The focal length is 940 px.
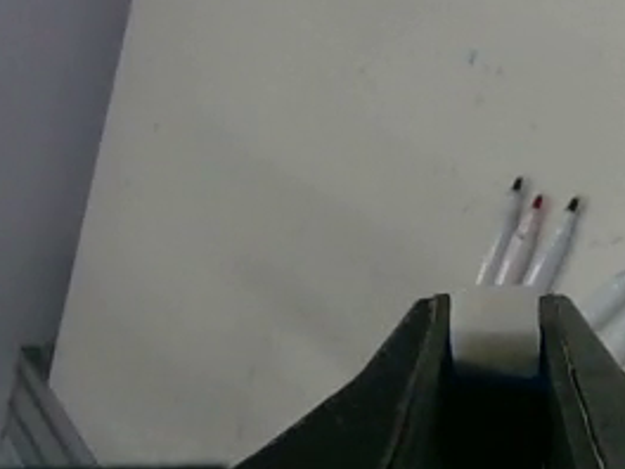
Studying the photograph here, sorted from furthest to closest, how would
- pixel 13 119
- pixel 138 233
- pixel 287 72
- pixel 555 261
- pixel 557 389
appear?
pixel 13 119, pixel 138 233, pixel 287 72, pixel 555 261, pixel 557 389

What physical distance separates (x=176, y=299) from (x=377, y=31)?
237 millimetres

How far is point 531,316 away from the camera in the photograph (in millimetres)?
114

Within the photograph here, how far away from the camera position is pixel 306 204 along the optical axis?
1.587 feet

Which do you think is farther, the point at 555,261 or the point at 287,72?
the point at 287,72

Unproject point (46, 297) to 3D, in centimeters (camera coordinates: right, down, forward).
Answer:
(-20.1, 4.7, 78.4)

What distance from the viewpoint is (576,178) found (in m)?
0.334

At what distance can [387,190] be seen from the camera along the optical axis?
428 millimetres

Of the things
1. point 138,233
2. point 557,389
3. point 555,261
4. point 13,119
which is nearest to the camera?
point 557,389

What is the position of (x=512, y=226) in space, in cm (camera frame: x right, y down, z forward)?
(7.8, -0.3, 36.1)

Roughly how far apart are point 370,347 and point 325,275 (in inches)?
1.91

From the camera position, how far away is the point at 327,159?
0.469m

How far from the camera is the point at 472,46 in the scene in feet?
1.258

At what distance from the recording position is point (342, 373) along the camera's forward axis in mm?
454

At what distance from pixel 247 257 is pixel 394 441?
0.445 meters

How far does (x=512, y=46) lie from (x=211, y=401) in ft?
0.951

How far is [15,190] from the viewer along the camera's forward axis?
0.736 metres

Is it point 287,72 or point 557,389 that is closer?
point 557,389

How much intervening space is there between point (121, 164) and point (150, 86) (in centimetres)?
6.3

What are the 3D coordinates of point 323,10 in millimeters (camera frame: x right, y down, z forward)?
(6, -114, 477)

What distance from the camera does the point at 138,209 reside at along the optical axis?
2.132 feet
